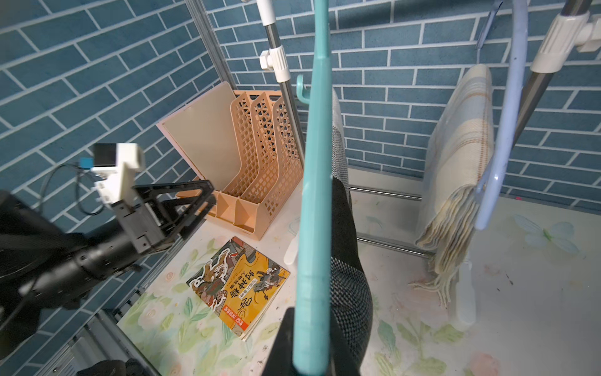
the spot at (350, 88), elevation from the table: 25.7 cm
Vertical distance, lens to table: 51.3 cm
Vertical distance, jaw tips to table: 41.0 cm
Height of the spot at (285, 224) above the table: 0.0 cm
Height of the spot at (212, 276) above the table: 1.6 cm
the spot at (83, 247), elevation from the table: 34.6 cm
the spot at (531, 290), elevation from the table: 0.0 cm
